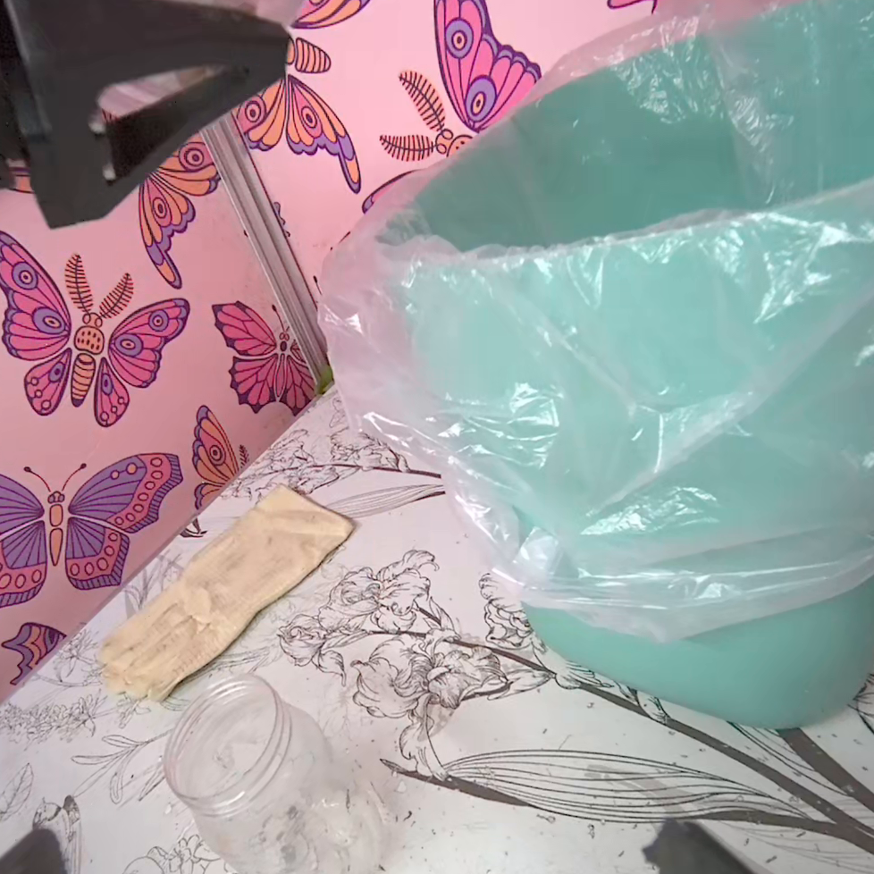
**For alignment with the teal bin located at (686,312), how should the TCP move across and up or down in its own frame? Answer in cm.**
9.2 cm to the right / 6.0 cm up

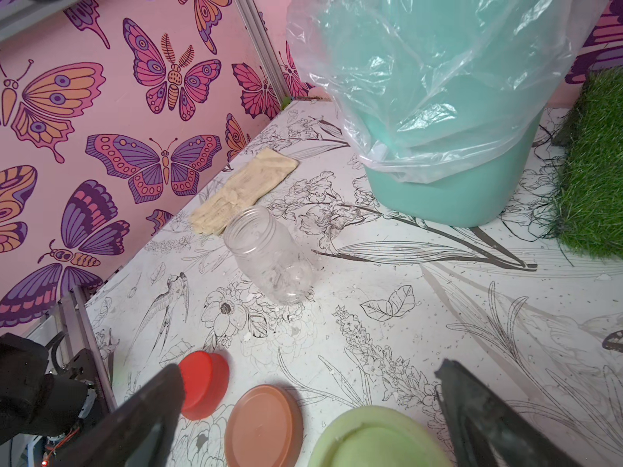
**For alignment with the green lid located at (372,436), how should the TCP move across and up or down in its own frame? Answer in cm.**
3.4 cm to the right / 7.4 cm down

